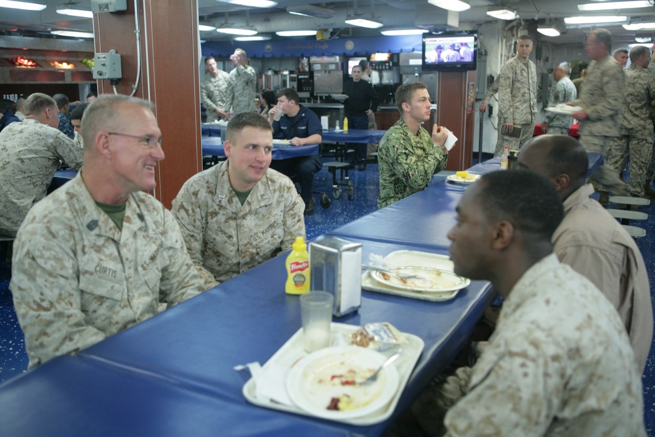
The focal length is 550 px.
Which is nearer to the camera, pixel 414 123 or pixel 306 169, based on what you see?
pixel 414 123

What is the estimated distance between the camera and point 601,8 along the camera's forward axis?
9.95 meters

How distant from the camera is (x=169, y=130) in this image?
452 cm

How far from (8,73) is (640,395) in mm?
16694

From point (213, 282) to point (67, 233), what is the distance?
0.81 meters

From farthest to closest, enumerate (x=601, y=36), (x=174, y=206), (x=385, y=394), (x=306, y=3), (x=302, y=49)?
(x=302, y=49)
(x=306, y=3)
(x=601, y=36)
(x=174, y=206)
(x=385, y=394)

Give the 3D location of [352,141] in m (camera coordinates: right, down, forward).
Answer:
(0.36, -1.12, 8.02)

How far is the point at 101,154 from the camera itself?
1.94 meters

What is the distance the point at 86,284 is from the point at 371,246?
4.12ft

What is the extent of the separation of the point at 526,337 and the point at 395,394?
1.24 feet

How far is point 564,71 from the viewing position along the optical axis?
10.3 meters

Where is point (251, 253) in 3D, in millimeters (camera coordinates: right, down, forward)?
(-377, 173, 2730)

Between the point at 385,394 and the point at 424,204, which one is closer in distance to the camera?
the point at 385,394

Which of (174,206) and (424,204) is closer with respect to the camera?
(174,206)

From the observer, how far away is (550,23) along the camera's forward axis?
13.0 meters

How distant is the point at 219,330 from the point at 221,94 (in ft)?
29.2

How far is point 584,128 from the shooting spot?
601 cm

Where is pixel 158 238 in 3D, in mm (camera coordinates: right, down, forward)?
(-642, 77, 2084)

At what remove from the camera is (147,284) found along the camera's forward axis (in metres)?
2.00

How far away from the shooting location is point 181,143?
4.63m

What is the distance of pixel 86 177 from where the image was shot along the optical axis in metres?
1.92

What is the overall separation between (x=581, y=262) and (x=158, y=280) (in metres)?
1.51

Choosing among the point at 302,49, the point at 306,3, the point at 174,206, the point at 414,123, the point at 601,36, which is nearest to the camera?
the point at 174,206
